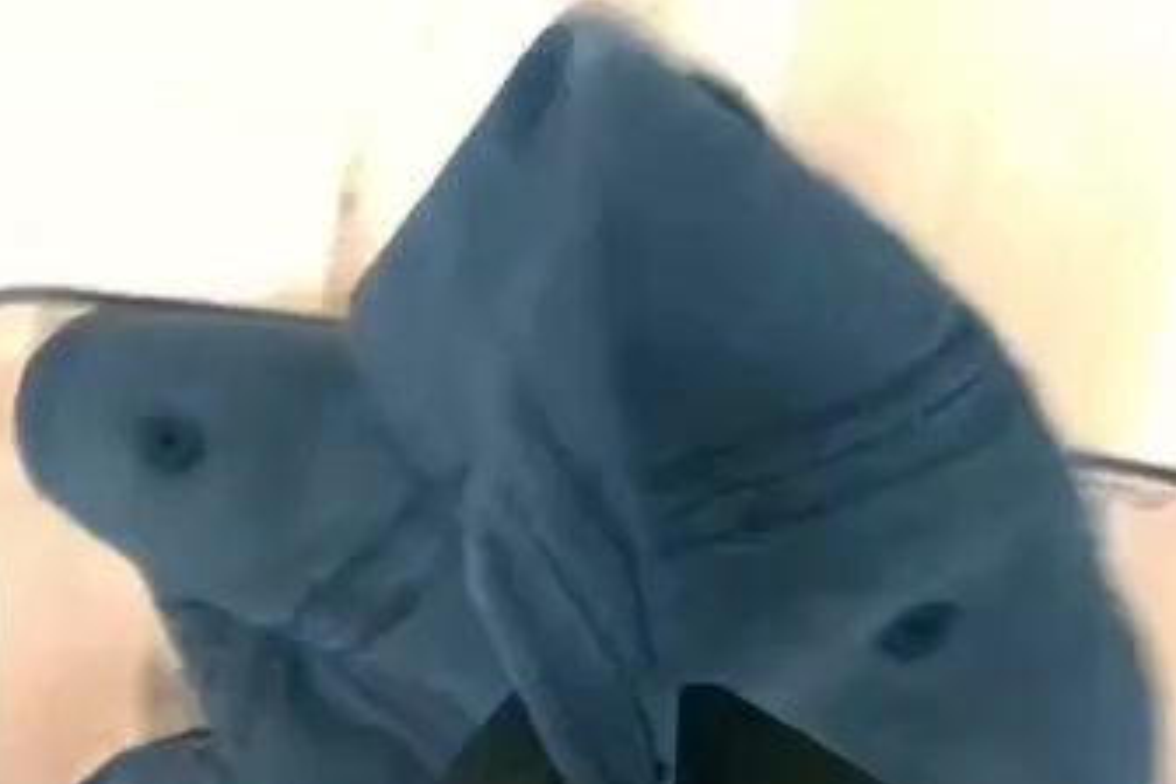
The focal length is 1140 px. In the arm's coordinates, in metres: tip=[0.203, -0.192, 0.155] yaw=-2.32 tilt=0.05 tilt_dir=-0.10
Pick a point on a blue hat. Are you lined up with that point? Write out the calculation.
Blue hat: at (701, 551)
Where the gripper would land: (603, 723)
Gap right in the image ≈ 0.011 m
Gap up in the image ≈ 0.012 m
Image right, in the arm's axes = (cos(yaw), sin(yaw)) = (cos(-2.32), sin(-2.32)) = (-0.681, -0.732)
Image up, in the arm's axes = (-sin(yaw), cos(yaw)) = (0.732, -0.681)
Move = gap right · image right + gap up · image up = 0.011 · (-0.681, -0.732) + 0.012 · (0.732, -0.681) = (0.001, -0.016) m
Target = tip + move = (0.203, -0.192) + (0.001, -0.016) = (0.204, -0.208) m
Distance to move = √(0.001² + (-0.016)²) = 0.016 m
Lined up (within 0.02 m)? 0.016 < 0.02, so yes
